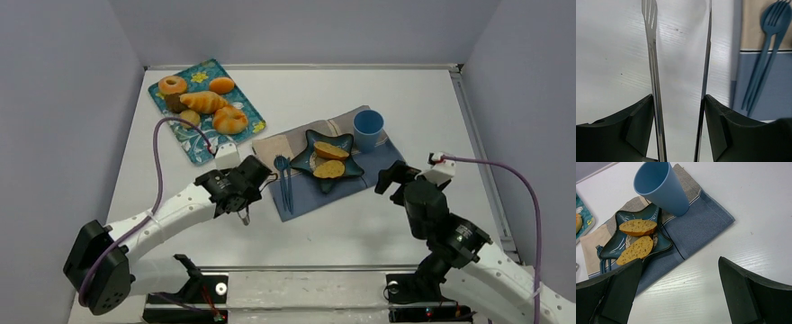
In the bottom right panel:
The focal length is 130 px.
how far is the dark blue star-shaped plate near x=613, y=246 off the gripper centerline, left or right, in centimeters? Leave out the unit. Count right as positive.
-19.3
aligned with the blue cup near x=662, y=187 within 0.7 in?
no
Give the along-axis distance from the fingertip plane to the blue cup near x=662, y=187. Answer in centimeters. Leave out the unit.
15.2
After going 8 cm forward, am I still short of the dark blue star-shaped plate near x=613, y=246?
yes
